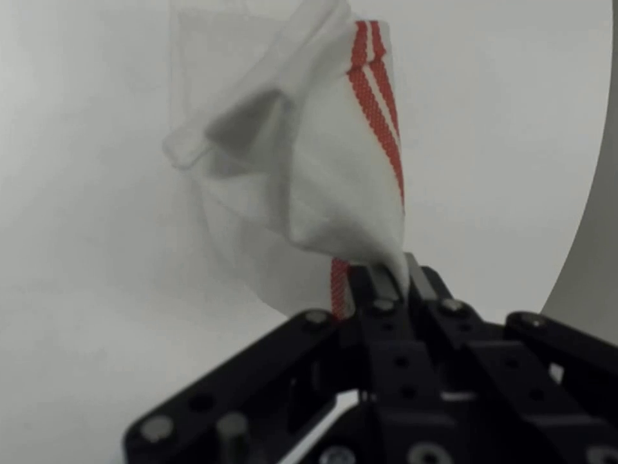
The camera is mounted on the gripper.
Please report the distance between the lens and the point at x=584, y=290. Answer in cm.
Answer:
80.6 cm.
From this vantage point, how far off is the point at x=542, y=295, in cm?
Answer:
The camera is 55.8 cm from the point at x=542, y=295.
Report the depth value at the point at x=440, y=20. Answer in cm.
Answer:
That's 42.3 cm.
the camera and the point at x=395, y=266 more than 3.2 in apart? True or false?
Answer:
true
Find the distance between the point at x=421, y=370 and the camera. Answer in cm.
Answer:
That's 9.6 cm.
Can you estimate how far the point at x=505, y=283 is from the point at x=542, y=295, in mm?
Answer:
Roughly 65 mm in a straight line.
